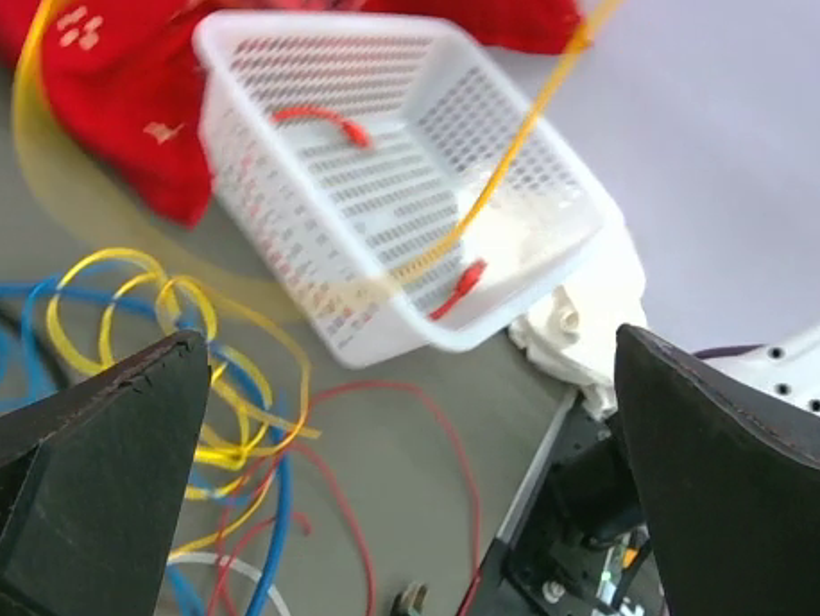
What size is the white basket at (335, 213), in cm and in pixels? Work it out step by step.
Actual span ≈ 26.7 cm
Edge pixels: (274, 12), (507, 323)
Apparent span = sqrt((507 - 274)^2 + (323 - 12)^2) = 389 px
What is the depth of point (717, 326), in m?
0.750
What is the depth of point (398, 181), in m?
0.643
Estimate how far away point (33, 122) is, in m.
0.436
